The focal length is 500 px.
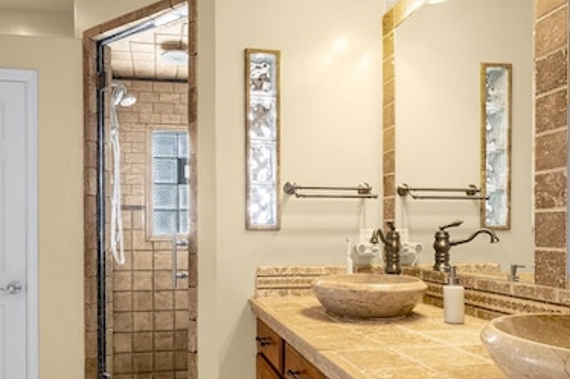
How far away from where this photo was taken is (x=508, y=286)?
5.33 ft

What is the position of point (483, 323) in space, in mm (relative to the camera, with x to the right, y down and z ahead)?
(632, 435, 1633)

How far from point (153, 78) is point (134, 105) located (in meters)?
0.25

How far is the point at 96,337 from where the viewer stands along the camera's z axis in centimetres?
260

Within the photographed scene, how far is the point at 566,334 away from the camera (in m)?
1.06

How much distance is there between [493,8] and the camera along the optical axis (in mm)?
1814

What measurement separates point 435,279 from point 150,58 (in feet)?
7.79

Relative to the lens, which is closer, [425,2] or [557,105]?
[557,105]

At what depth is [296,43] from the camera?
2327 millimetres

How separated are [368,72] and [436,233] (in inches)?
33.2

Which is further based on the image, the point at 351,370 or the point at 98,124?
the point at 98,124

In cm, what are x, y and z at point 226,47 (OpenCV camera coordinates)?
(-26, -61, 223)

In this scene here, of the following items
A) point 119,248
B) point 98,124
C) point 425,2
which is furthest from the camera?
point 119,248

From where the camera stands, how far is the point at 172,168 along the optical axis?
153 inches

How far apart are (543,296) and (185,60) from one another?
272 cm

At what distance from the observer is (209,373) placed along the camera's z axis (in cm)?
213

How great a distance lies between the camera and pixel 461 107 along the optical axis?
1988 mm

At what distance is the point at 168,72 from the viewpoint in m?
3.75

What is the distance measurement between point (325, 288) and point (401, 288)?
0.25m

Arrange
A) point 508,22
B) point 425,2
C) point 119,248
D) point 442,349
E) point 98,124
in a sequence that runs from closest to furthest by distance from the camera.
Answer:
point 442,349 < point 508,22 < point 425,2 < point 98,124 < point 119,248

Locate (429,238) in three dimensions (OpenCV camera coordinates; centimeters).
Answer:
(59, 21, 211)

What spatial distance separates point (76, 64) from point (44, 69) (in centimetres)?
17

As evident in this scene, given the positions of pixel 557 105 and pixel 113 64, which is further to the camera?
pixel 113 64
